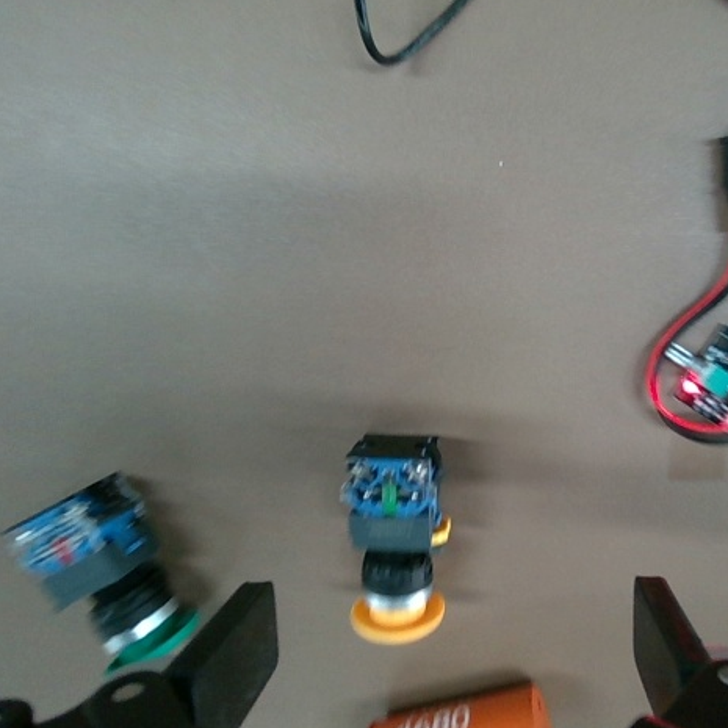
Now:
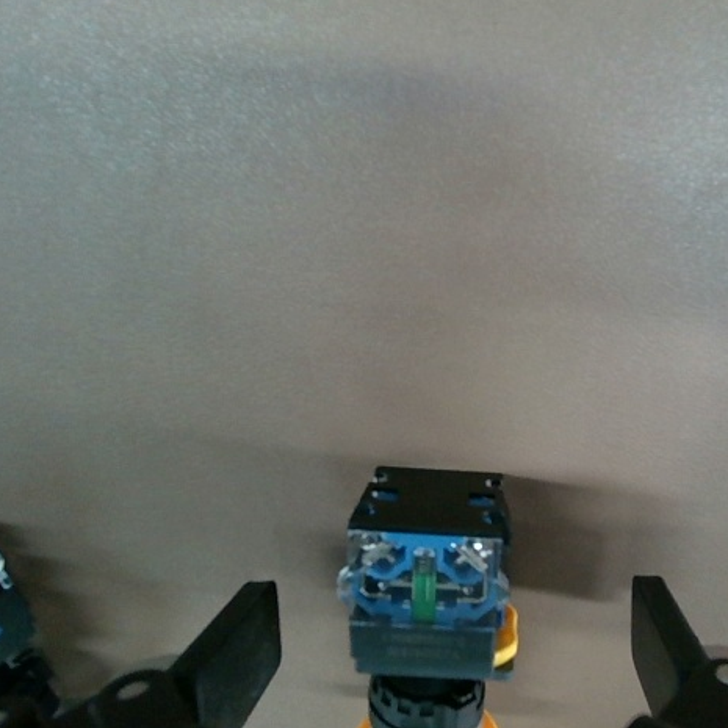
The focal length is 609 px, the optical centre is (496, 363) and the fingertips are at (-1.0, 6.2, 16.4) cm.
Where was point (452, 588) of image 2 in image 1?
[405, 494]
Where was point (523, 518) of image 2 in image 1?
[453, 463]
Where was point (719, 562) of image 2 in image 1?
[576, 488]
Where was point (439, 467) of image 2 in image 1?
[401, 432]
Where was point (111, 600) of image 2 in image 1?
[206, 528]
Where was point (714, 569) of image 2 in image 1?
[574, 492]
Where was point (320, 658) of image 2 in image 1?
[333, 564]
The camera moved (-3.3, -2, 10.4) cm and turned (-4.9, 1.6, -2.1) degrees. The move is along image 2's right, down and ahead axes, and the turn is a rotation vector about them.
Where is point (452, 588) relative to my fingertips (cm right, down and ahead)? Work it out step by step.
Same point in image 1: (405, 494)
Lens distortion: small
With the camera's turn undone = (405, 494) rotated by (4.9, -1.6, 2.1) degrees = (385, 437)
Parallax in y = 437 - 588 = -151 px
Pixels from centre = 437 - 363 = 74 px
Depth = (focal length × move down - pixels from centre × move ahead) / parallax = (609 × (-2) - 74 × 10.4) / (-151) = (-1218 - 769.6) / (-151) = -1987.6 / (-151) = 13.2 cm
Right of the camera = (x - centre x) × depth / focal length = (452 - 496) × 13.2 / 609 = -1.0 cm
Down from the camera = (y - centre y) × depth / focal length = (588 - 363) × 13.2 / 609 = 4.9 cm
From the fingertips = (right, down, depth) - fingertips = (-1.0, 4.9, 13.2) - (-1.0, 6.2, 16.4) = (0.0, -1.3, -3.2) cm
Between the fingers? maybe
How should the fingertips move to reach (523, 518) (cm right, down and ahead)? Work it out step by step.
Same point in image 1: (453, 463)
Lens distortion: small
With the camera's turn undone = (453, 463) rotated by (4.9, -1.6, 2.1) degrees = (434, 408)
Parallax in y = 408 - 518 = -110 px
Pixels from centre = 408 - 363 = 45 px
Depth = (focal length × move down - pixels from centre × move ahead) / parallax = (609 × (-2) - 45 × 10.4) / (-110) = (-1218 - 468) / (-110) = -1686 / (-110) = 15.3 cm
Right of the camera = (x - centre x) × depth / focal length = (523 - 496) × 15.3 / 609 = 0.7 cm
Down from the camera = (y - centre y) × depth / focal length = (518 - 363) × 15.3 / 609 = 3.9 cm
From the fingertips = (right, down, depth) - fingertips = (0.7, 3.9, 15.3) - (-1.0, 6.2, 16.4) = (1.7, -2.3, -1.1) cm
Between the fingers? no
